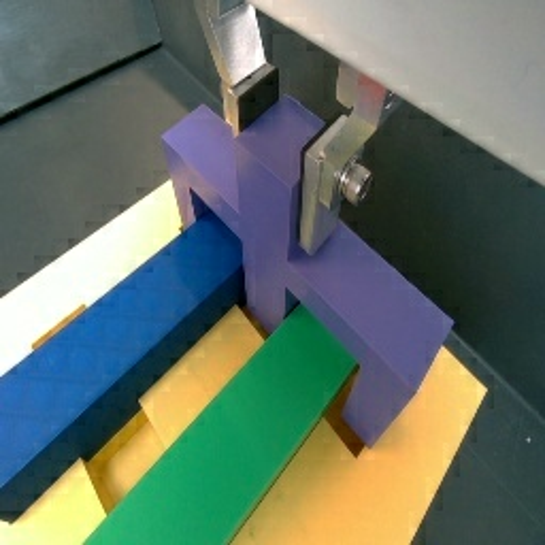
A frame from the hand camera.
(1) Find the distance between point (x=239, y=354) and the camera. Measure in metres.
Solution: 0.193 m
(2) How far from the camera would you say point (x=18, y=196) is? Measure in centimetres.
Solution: 31.1 cm
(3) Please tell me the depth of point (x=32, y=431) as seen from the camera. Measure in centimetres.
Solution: 14.3 cm
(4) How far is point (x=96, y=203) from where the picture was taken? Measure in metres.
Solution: 0.312 m
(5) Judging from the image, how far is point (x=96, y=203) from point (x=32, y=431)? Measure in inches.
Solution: 8.1 in
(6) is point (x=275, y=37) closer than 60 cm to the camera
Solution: yes
